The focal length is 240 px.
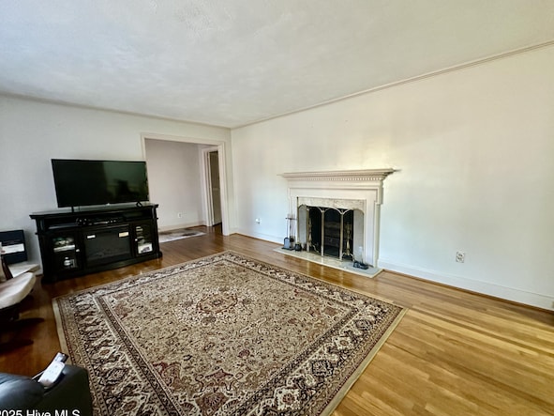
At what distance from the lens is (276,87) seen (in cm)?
304

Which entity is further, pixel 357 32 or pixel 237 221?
pixel 237 221

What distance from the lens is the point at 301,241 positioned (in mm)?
4248

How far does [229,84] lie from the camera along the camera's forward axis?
290 cm

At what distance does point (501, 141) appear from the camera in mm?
2328

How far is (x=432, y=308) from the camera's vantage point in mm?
2323

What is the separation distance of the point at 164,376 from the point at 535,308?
3.30m

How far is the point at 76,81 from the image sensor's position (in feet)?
8.95

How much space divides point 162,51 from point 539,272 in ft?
13.1

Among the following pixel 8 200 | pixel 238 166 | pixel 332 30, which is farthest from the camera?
pixel 238 166

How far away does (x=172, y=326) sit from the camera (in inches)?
86.4

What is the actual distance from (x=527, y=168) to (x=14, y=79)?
5.23 m

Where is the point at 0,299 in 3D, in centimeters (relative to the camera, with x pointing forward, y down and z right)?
(203, 74, -223)

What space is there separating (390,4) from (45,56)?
9.26 feet

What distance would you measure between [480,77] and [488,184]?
107cm

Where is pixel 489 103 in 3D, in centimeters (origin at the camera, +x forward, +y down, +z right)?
(236, -103, 211)

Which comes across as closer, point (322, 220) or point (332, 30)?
point (332, 30)

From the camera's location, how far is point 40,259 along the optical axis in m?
3.47

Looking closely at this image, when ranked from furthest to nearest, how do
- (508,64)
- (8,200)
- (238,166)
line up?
(238,166), (8,200), (508,64)

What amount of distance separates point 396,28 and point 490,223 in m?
2.09

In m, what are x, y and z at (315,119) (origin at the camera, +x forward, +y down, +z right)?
(3.87, -1.40, 0.62)

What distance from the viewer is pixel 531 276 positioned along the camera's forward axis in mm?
2273

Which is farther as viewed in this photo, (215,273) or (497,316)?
(215,273)
